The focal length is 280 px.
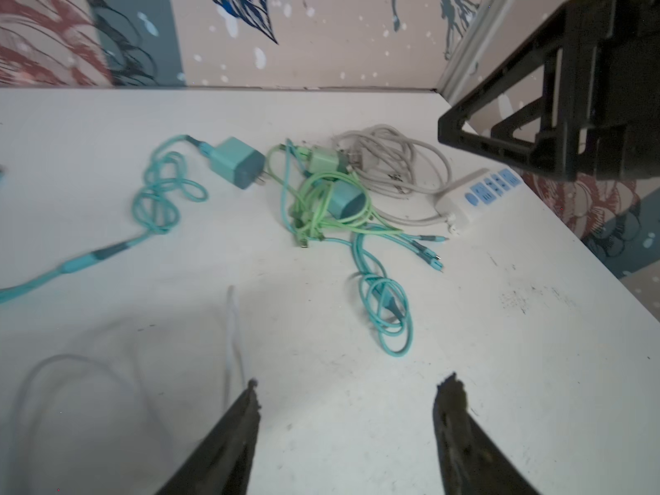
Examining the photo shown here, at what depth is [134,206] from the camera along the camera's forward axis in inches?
10.82

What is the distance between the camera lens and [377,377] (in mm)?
247

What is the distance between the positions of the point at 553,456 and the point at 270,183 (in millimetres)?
384

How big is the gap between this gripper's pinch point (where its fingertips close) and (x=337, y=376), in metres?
0.154

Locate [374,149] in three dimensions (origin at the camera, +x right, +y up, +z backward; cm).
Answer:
(6.9, 14.1, -41.9)

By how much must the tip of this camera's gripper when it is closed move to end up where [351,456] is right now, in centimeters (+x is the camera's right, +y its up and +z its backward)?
(1.3, -9.7, -11.6)

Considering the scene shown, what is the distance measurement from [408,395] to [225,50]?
1.596ft

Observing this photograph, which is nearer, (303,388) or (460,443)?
(460,443)

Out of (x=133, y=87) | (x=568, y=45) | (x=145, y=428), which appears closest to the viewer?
(x=568, y=45)

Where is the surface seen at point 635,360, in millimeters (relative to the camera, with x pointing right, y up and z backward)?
(389, -134, -336)

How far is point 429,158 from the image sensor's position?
461 mm

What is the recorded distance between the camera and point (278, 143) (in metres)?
0.379

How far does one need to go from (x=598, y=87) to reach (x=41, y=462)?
33.3 cm

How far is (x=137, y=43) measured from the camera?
36.6cm

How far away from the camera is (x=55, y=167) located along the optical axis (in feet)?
0.905

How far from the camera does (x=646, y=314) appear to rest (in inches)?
15.43

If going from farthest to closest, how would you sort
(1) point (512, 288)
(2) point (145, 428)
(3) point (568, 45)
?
(1) point (512, 288) → (2) point (145, 428) → (3) point (568, 45)

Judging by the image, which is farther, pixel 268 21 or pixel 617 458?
pixel 268 21

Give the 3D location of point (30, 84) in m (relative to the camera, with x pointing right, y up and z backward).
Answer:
(-0.361, 0.184, -0.350)

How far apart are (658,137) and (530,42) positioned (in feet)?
0.200

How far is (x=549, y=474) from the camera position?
0.239 metres

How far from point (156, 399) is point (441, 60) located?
0.739 meters

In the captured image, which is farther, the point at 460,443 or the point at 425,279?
the point at 425,279

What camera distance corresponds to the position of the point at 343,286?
28.7 centimetres

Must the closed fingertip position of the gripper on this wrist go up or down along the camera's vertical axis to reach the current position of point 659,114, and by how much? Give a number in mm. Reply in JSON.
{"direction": "up", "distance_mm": 93}

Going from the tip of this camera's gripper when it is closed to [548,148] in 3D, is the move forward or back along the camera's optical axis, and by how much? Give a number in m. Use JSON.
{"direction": "forward", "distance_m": 0.021}

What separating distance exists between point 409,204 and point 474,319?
162 millimetres
